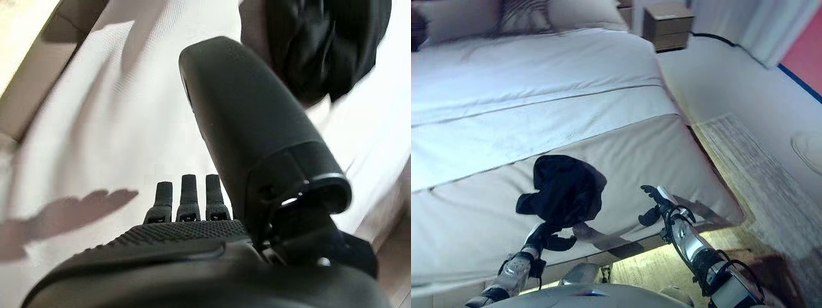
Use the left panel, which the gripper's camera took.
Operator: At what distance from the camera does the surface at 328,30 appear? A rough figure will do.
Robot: 12 inches
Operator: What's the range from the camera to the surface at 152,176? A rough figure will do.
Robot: 14 inches
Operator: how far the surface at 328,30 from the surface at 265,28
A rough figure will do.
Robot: 4 inches
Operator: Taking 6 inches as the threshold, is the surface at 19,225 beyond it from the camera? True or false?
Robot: true
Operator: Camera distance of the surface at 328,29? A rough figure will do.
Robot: 12 inches
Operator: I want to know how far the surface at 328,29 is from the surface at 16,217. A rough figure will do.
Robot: 22 inches
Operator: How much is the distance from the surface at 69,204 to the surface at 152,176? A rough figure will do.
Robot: 5 inches
